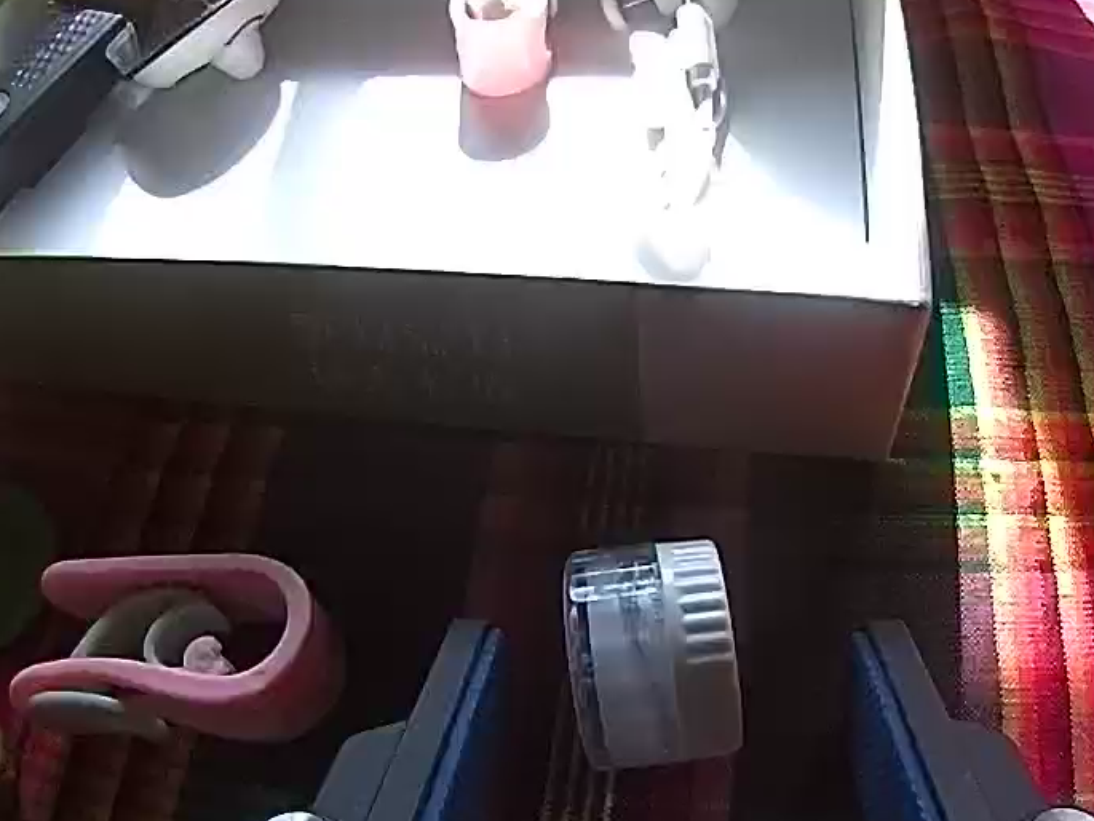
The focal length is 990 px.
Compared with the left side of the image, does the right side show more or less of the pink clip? Less
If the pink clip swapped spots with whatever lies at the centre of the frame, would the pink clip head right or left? Right
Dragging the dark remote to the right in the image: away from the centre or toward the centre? Toward the centre
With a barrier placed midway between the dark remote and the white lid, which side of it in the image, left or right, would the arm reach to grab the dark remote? Left
